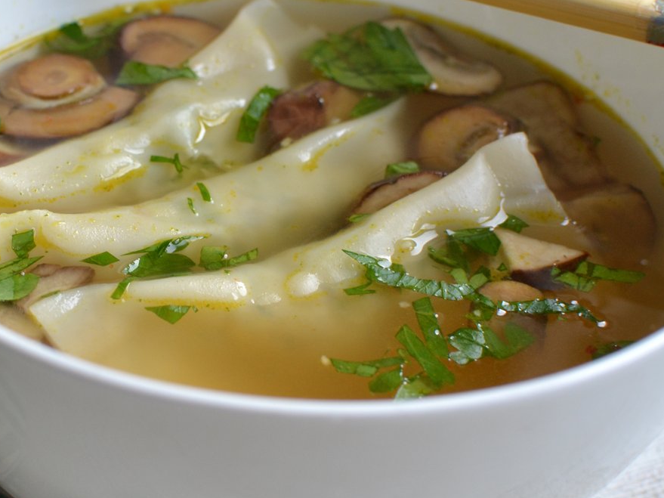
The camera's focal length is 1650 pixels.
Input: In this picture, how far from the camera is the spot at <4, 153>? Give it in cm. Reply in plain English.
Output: 30.7 centimeters or so.
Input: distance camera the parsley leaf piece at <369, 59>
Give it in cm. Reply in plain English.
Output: 32.8 centimeters or so.
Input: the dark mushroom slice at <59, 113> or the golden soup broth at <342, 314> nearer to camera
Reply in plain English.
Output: The golden soup broth is nearer.
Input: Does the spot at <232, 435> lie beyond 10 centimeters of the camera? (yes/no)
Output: yes
